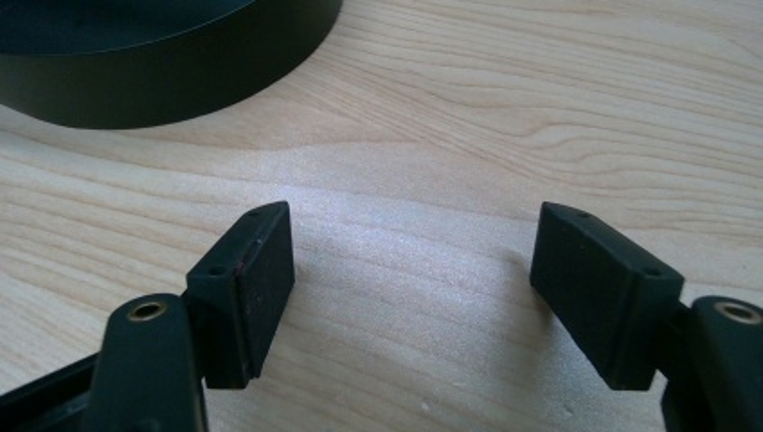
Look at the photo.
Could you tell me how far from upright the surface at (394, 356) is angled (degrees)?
90

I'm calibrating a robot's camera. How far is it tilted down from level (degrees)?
62

